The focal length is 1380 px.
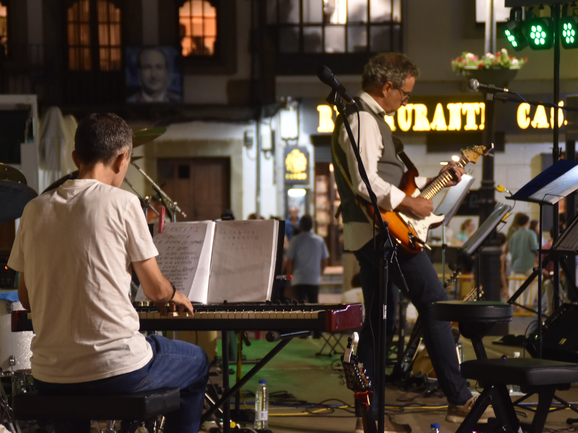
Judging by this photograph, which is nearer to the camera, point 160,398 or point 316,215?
point 160,398

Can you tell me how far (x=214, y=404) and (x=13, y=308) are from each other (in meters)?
2.25

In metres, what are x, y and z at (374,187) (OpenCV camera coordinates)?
(0.41, -0.14, 6.70)

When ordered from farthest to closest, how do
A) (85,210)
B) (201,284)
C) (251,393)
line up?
(251,393), (201,284), (85,210)

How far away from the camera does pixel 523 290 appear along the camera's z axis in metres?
9.78

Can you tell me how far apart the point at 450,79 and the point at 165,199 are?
17526 millimetres

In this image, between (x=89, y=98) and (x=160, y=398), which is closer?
(x=160, y=398)

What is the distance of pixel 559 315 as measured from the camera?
1014 cm

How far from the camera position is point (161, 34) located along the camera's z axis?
2676cm

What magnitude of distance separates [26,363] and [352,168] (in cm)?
243

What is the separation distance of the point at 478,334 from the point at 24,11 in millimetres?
21940

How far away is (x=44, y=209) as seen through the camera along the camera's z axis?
4.42m

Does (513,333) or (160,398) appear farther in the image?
(513,333)

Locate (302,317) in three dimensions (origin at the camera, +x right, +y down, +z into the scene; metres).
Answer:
(0.05, 0.37, 5.12)

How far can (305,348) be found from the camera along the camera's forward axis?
14109 mm

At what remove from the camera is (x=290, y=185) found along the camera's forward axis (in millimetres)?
26719

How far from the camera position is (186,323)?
5.24 meters

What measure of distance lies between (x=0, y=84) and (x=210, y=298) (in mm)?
21110

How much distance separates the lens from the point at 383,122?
7206 mm

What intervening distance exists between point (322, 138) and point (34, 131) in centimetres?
1464

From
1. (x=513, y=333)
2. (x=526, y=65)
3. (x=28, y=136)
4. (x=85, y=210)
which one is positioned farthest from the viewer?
(x=526, y=65)

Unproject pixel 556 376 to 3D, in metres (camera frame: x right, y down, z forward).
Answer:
(0.97, 0.58, 5.02)

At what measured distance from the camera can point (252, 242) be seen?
5.81 meters
